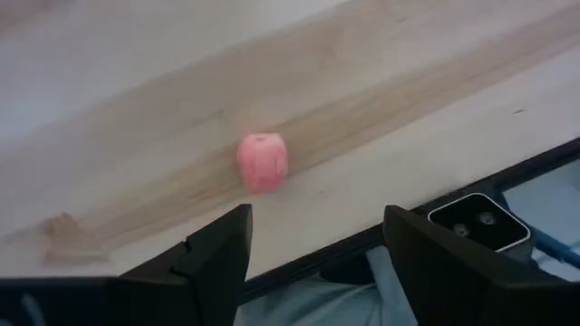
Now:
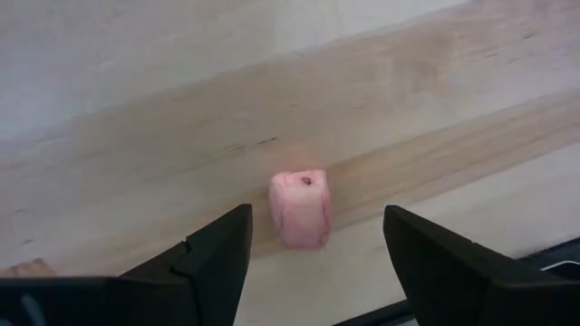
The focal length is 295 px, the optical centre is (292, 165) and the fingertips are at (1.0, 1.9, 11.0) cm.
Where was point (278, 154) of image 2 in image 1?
[237, 120]
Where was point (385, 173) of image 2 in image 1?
[321, 128]
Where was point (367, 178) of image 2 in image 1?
[307, 133]
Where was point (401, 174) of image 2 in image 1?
[334, 127]
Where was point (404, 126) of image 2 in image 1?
[328, 91]
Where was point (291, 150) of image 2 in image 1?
[245, 116]
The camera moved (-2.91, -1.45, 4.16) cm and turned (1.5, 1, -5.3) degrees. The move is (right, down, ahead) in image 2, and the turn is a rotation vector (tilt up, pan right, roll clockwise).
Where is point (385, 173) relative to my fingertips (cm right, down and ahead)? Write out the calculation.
Match in image 1: (321, 128)
Lens distortion: small
Without the rotation = (321, 128) rotated by (-1.5, -1, 5.3) degrees = (319, 138)
Parallax in x = 319 - 385 = -66 px
Pixels from centre = 319 - 292 = 27 px
Depth = (focal length * move right - pixels from centre * move ahead) / parallax = (295 * (-2.91) - 27 * 4.16) / (-66) = (-858.45 - 112.32) / (-66) = -970.77 / (-66) = 14.7 cm
Right of the camera = (x - centre x) * depth / focal length = (385 - 292) * 14.7 / 295 = 4.6 cm
Down from the camera = (y - centre y) * depth / focal length = (173 - 165) * 14.7 / 295 = 0.4 cm
From the fingertips = (right, down, depth) - fingertips = (4.6, 0.4, 14.7) - (1.0, 1.9, 11.0) = (3.6, -1.5, 3.7) cm
Between the fingers? no
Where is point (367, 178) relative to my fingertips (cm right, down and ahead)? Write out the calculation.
Match in image 1: (307, 133)
Lens distortion: small
Without the rotation = (307, 133) rotated by (-1.5, -1, 5.3) degrees = (304, 142)
Parallax in x = 304 - 367 = -63 px
Pixels from centre = 304 - 292 = 12 px
Depth = (focal length * move right - pixels from centre * move ahead) / parallax = (295 * (-2.91) - 12 * 4.16) / (-63) = (-858.45 - 49.92) / (-63) = -908.37 / (-63) = 14.4 cm
Right of the camera = (x - centre x) * depth / focal length = (367 - 292) * 14.4 / 295 = 3.7 cm
Down from the camera = (y - centre y) * depth / focal length = (178 - 165) * 14.4 / 295 = 0.6 cm
From the fingertips = (right, down, depth) - fingertips = (3.7, 0.6, 14.4) - (1.0, 1.9, 11.0) = (2.7, -1.3, 3.4) cm
Between the fingers? no
